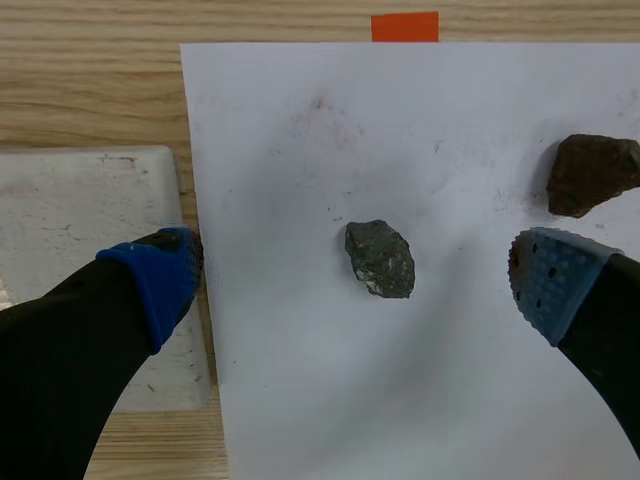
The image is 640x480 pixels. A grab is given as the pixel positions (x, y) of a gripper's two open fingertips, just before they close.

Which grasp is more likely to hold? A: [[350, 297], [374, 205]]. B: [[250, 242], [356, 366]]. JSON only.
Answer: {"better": "A", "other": "misses"}

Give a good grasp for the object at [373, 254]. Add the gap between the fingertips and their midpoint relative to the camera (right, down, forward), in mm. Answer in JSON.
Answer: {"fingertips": [[323, 275], [437, 235]], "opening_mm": 43, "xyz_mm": [20, 3, 139]}

